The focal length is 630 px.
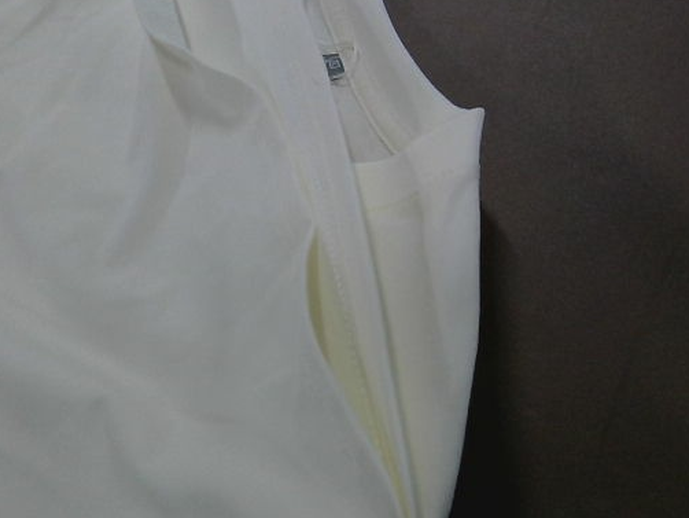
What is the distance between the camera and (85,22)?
353mm

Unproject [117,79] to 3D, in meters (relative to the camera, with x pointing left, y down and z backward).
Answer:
(0.117, -0.093, -0.330)

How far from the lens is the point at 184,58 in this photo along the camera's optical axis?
12.35 inches

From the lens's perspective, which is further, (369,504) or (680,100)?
(680,100)

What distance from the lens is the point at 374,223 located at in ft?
0.79

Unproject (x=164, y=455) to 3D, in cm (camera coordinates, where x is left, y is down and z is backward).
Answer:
(7.0, 7.7, -25.3)

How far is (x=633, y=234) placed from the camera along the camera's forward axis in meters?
0.22

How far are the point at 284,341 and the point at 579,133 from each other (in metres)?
0.14

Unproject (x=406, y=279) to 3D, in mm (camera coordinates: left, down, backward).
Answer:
(-22, 7, -227)

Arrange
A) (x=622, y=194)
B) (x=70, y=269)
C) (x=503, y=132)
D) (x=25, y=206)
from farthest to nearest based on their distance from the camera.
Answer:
1. (x=25, y=206)
2. (x=70, y=269)
3. (x=503, y=132)
4. (x=622, y=194)

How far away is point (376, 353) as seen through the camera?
0.22 metres

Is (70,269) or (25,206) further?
(25,206)

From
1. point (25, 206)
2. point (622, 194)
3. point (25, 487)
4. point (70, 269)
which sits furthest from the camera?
point (25, 206)

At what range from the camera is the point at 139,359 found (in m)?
0.28

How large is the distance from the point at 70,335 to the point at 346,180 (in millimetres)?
150

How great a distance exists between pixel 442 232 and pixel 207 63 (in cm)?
15.4

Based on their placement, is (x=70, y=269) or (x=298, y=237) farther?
(x=70, y=269)

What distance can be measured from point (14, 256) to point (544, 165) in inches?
10.11

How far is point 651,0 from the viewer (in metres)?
0.24

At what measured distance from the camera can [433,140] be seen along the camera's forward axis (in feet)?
0.80

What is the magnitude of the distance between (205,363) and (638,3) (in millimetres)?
226

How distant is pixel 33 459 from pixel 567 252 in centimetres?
24.1

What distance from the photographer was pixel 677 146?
225 mm
